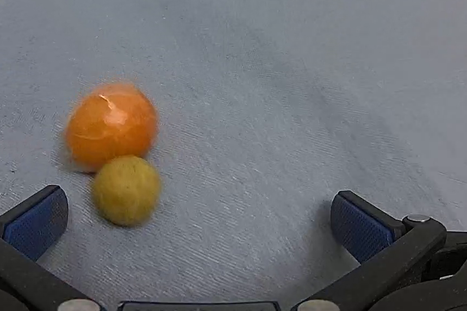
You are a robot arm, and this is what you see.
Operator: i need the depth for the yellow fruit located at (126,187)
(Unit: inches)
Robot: Its depth is about 5 inches.
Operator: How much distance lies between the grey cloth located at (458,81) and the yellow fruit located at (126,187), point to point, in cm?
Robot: They're about 19 centimeters apart.
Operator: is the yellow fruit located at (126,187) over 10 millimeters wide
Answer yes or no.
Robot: Yes
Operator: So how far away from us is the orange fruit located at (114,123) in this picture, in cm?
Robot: It's about 15 centimeters away.
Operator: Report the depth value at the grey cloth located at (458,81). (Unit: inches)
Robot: That's 8 inches.
